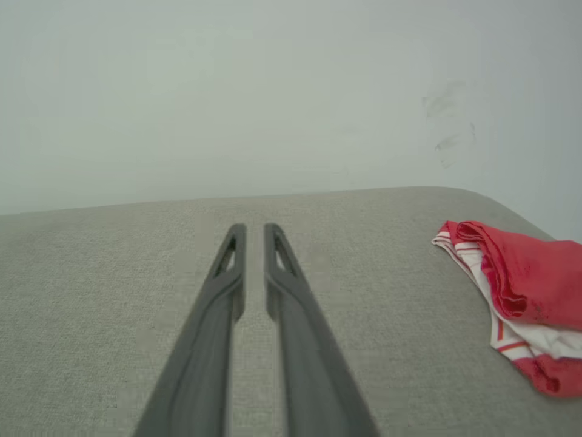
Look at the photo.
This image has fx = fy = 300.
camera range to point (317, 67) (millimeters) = 589
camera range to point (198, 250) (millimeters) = 349
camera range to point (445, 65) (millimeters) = 604
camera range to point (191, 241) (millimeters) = 371
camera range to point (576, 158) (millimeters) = 699
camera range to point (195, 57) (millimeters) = 563
